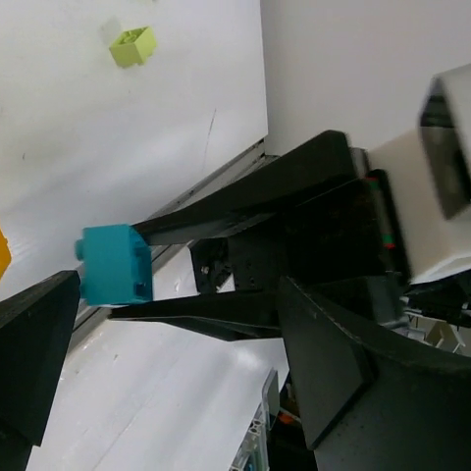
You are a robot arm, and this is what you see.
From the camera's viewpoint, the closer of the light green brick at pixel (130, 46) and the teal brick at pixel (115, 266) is the teal brick.
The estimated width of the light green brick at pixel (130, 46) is four centimetres.
